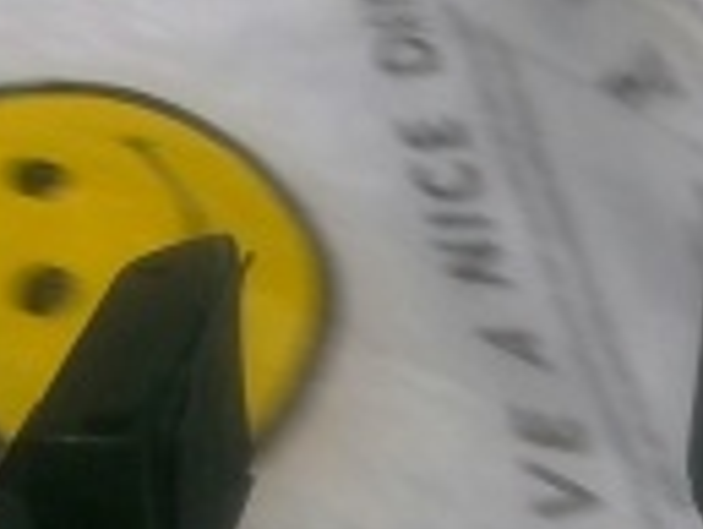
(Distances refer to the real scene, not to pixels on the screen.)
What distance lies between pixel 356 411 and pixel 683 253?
95 mm

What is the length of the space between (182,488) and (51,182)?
0.205 meters

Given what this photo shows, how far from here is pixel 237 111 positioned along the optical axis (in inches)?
11.45

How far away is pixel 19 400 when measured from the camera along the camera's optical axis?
0.234 m

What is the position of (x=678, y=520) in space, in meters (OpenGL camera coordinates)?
(0.068, -0.053, -0.243)

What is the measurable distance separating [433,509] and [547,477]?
26 millimetres

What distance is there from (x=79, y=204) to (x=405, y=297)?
2.98 inches

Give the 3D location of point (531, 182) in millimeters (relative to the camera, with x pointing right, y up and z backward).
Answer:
(44, 20, -289)

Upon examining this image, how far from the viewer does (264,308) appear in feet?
0.837

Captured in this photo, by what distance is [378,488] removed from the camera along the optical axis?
23.4cm

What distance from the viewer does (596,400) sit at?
256 millimetres

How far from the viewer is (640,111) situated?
30.6 cm

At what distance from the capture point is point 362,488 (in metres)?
0.234

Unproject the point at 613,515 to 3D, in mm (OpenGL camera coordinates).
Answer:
(54, -52, -241)

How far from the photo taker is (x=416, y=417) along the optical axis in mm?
246

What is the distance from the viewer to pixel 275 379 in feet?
0.803

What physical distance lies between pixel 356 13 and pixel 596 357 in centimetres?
11.2
